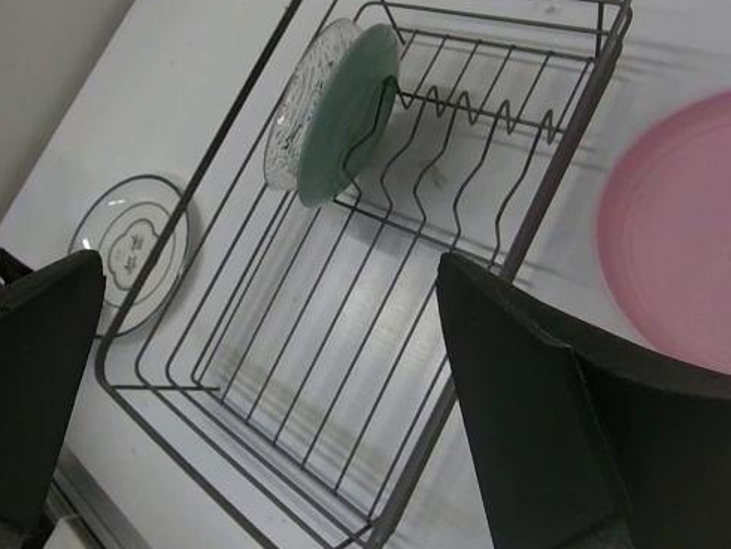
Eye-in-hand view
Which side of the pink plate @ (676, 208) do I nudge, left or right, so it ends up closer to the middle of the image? right
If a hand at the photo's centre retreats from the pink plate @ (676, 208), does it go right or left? left
